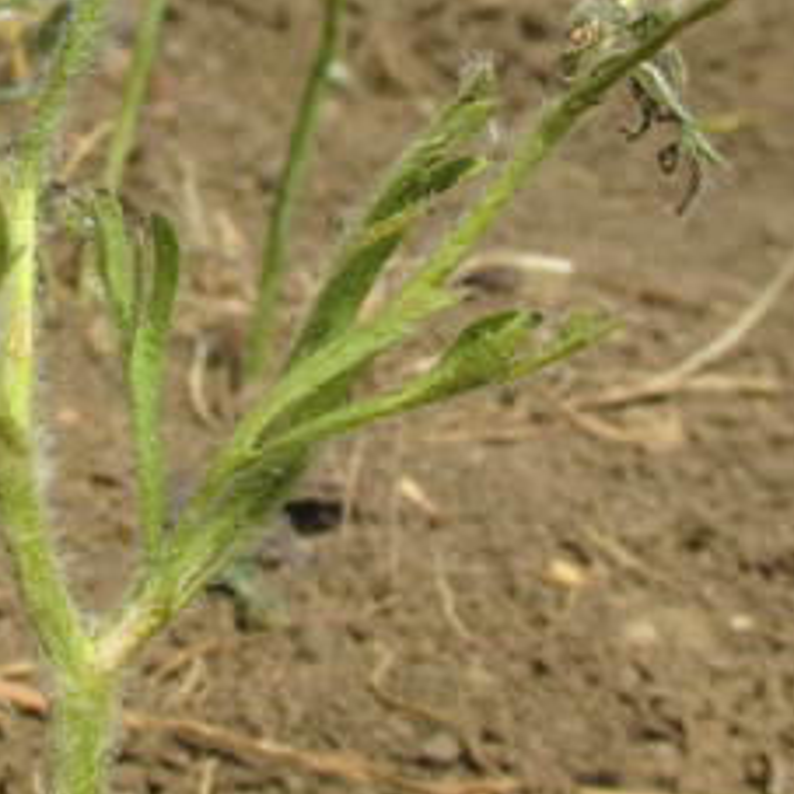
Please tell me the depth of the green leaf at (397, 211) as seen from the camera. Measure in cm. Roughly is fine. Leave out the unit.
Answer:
11
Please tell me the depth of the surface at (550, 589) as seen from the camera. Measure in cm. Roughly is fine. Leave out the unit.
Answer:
19
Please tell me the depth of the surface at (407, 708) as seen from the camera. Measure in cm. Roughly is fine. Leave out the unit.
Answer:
18
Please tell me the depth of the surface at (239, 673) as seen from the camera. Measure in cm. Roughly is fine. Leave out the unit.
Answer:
18
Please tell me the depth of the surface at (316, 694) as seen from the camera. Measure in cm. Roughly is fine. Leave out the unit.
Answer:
18
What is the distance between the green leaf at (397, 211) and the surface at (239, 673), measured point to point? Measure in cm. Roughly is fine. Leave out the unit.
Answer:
8
